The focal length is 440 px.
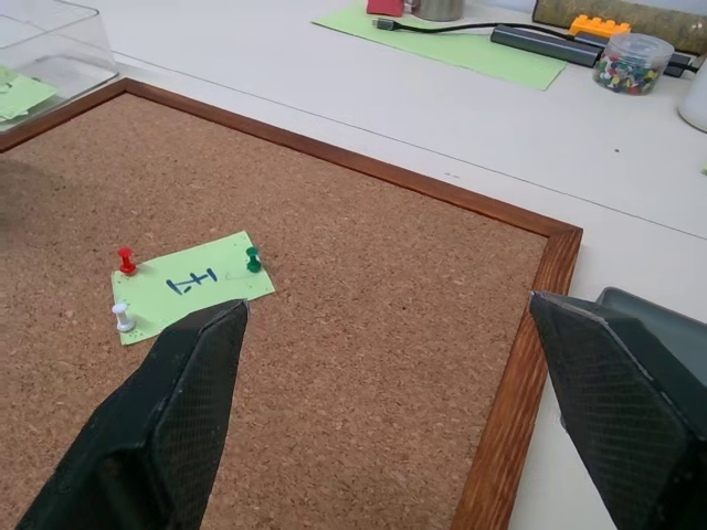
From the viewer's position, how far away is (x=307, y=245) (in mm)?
245

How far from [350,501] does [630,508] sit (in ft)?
0.36

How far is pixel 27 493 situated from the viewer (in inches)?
6.08

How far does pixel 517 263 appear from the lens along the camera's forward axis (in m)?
0.24

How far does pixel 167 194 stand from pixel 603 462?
268mm

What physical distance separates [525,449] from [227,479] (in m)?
0.12

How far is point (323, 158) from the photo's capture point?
305mm

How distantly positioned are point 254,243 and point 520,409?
15.9 cm

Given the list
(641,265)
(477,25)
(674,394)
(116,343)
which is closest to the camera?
(674,394)

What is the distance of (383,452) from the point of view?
0.551 feet

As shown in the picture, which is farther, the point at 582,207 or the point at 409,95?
the point at 409,95

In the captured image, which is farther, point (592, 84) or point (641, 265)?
point (592, 84)

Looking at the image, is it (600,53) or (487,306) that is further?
(600,53)

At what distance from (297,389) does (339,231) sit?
10.2cm

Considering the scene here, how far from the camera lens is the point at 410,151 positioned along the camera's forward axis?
1.074ft

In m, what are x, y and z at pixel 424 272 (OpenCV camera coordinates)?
(0.042, 0.003, 0.234)

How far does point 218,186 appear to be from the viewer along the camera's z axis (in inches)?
11.09

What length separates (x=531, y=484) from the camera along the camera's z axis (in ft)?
0.53

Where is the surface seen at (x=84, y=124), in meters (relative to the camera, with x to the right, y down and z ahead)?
(-0.203, -0.111, 0.329)

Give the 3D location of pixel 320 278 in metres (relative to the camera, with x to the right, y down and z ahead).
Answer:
(-0.014, 0.006, 0.229)

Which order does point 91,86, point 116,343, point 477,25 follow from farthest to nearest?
1. point 477,25
2. point 91,86
3. point 116,343

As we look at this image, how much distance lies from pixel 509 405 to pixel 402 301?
0.07m

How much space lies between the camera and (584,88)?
42.2 centimetres
